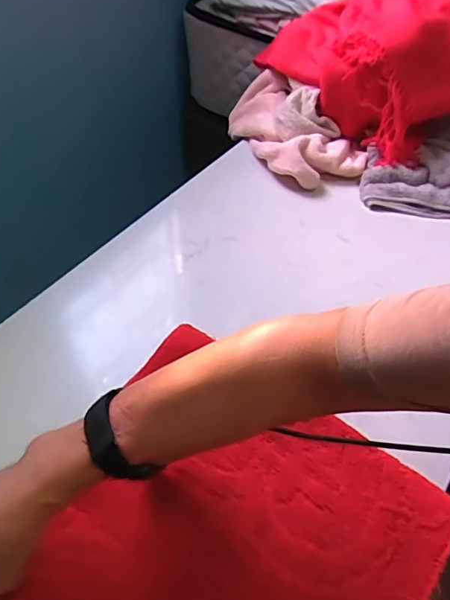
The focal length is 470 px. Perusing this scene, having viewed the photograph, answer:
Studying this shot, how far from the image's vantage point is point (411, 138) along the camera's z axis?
0.718m

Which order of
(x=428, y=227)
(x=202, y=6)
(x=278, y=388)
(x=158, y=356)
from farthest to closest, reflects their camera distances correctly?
(x=202, y=6) → (x=428, y=227) → (x=158, y=356) → (x=278, y=388)

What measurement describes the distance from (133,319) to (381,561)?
4.710 feet

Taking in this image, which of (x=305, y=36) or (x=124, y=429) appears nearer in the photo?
(x=124, y=429)

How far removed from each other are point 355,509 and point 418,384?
0.191 meters

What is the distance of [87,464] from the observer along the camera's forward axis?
0.336 metres

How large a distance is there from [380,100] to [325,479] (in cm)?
54.4

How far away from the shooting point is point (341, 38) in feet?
2.219

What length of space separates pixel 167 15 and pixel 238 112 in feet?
0.995

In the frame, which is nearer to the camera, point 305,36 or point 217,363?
point 217,363

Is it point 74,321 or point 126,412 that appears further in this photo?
point 74,321

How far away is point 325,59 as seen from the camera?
0.688m

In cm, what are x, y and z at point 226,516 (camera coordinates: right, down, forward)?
(0.1, 18.8, 40.2)

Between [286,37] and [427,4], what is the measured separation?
200mm

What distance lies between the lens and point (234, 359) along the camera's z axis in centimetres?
31.2

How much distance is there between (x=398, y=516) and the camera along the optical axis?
39.9cm

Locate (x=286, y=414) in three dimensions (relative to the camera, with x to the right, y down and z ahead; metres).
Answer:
(0.041, 0.077, 0.315)

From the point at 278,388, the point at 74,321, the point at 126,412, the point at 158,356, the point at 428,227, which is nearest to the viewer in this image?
the point at 278,388

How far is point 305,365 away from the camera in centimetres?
29.7

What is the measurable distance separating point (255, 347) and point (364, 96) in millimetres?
528

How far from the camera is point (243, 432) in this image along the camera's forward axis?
32.3 cm

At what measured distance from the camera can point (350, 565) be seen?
37.9 cm

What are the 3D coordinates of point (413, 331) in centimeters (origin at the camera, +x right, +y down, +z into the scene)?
(10.6, 1.8, 26.3)
